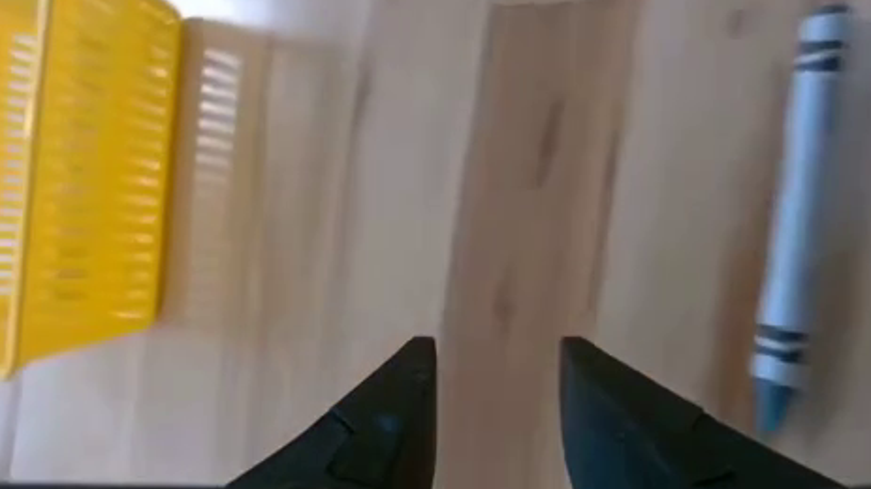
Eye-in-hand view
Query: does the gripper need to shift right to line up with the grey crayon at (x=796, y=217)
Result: Yes.
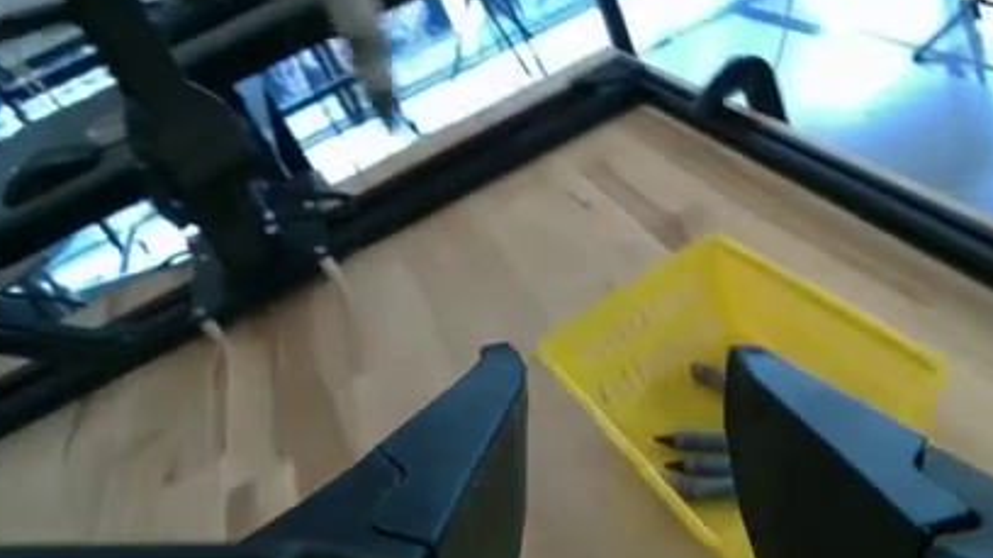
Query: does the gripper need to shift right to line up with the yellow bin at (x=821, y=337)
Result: Yes.
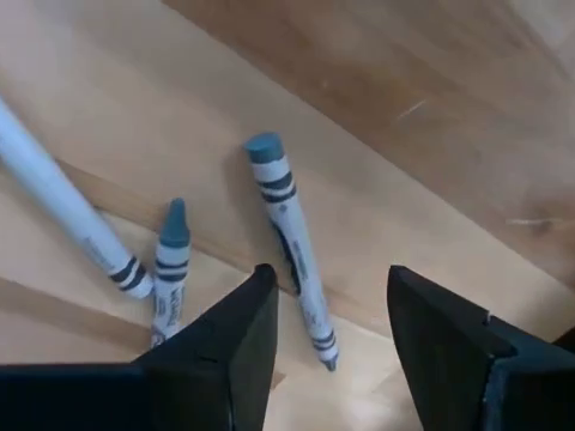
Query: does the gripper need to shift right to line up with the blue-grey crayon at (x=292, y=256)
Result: No.
